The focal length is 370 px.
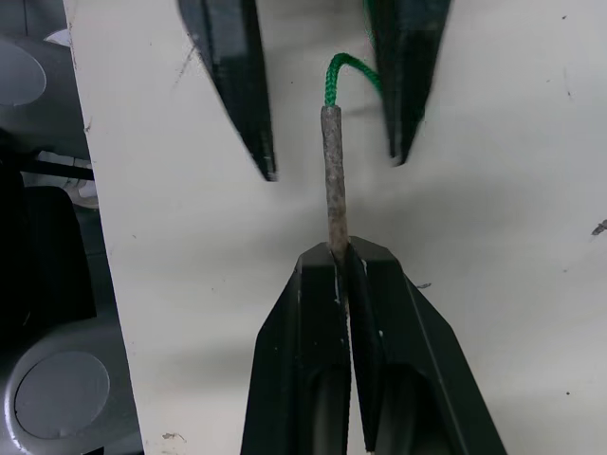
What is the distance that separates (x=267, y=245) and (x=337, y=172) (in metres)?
0.04

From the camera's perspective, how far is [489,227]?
4.86 inches

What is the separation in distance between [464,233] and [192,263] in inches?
3.69

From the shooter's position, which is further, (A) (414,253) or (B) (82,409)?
(B) (82,409)

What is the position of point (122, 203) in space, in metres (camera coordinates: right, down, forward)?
(-0.066, -0.008, 0.136)

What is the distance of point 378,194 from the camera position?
0.410 ft

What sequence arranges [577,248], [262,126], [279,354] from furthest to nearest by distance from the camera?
[577,248]
[262,126]
[279,354]

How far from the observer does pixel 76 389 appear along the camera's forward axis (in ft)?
0.83

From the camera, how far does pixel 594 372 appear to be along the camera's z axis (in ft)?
0.38

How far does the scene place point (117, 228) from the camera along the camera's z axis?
0.14 meters

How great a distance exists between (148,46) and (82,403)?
0.24m

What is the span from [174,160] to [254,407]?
3.99 inches

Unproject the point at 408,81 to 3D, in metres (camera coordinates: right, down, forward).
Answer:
(0.023, -0.031, 0.080)

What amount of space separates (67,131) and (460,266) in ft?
1.05

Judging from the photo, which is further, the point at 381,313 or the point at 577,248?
the point at 577,248

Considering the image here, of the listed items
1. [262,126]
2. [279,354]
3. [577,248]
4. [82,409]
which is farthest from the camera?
[82,409]

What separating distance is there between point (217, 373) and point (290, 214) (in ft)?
0.20

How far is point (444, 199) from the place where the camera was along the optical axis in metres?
0.12

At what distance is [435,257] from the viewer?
0.12 m

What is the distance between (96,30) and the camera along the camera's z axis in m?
0.14

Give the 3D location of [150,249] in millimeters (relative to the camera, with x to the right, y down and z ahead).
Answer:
(-55, 9, 133)

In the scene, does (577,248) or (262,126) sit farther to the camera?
(577,248)

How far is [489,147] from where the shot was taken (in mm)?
124
